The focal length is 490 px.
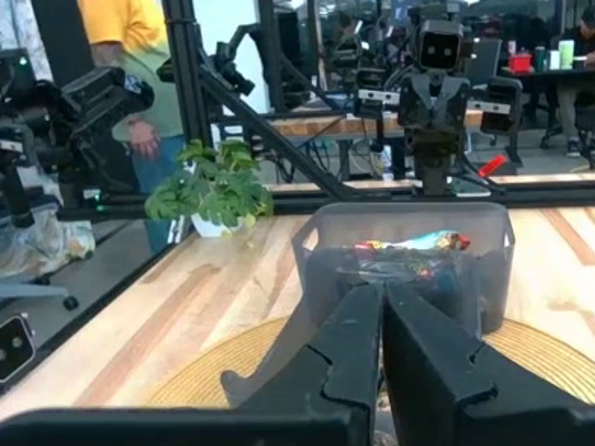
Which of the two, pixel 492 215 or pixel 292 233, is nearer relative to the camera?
pixel 492 215

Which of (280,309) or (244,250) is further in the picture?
(244,250)

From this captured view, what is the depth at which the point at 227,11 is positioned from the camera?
8.307ft

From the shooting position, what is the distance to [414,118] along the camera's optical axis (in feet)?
1.775

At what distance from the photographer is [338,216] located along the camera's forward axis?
1.754ft

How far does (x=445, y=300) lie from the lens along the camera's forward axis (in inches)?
15.83

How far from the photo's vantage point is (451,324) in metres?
0.081

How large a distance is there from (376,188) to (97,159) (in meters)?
0.475

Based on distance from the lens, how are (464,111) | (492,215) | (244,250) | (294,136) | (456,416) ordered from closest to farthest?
1. (456,416)
2. (492,215)
3. (464,111)
4. (244,250)
5. (294,136)

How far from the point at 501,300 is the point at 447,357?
374 millimetres

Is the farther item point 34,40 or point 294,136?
point 34,40

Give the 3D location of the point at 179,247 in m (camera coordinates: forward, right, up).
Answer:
(0.712, -0.164, -0.034)

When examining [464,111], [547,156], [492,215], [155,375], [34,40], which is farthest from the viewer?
[547,156]

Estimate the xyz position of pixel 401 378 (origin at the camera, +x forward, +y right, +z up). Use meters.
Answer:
(0.084, 0.018, -0.027)

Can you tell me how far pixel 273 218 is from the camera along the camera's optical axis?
79.0cm

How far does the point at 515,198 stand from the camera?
0.709 m

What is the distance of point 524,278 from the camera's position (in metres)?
0.505

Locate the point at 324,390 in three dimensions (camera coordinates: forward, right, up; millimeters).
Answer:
(62, 4, -21)

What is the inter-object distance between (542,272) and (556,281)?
0.076 ft

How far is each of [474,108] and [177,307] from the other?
0.409 meters

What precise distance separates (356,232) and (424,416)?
18.35 inches

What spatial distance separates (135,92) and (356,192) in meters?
0.441

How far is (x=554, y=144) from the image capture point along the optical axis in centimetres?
438.6
